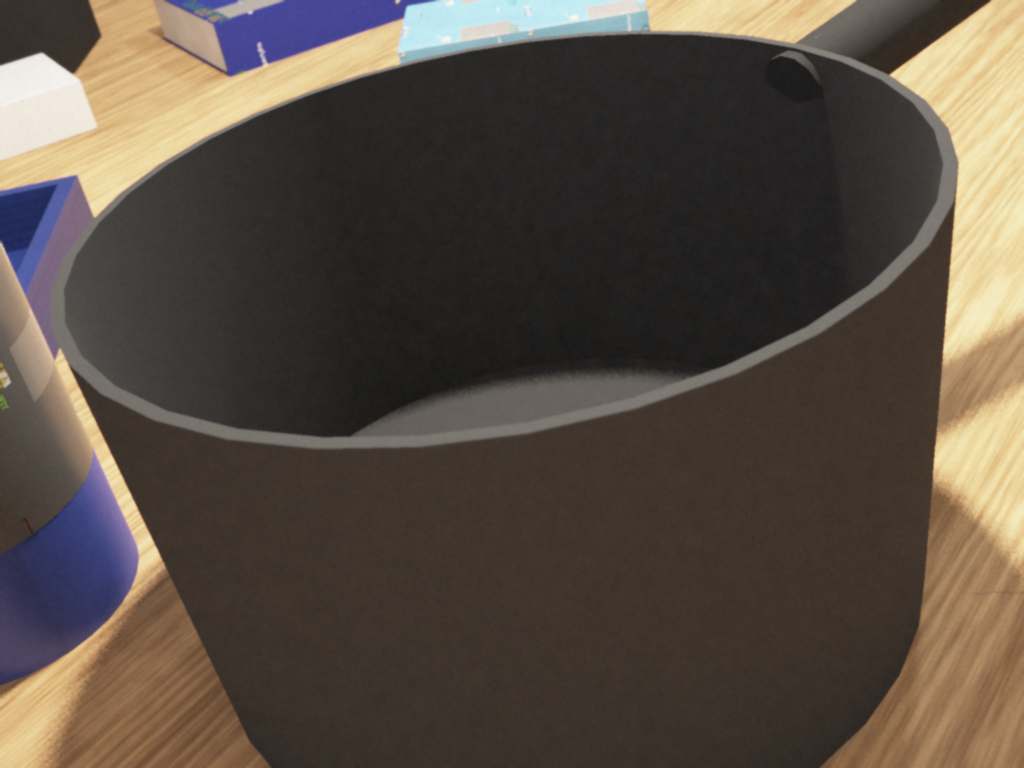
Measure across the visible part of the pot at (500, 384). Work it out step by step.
True size: about 17.3 cm
Edges: (77, 384), (940, 384)
Size in pixels = 940 - 77 = 863 px
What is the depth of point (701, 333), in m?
0.38
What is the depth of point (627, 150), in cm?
35.6
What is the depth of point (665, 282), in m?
0.38
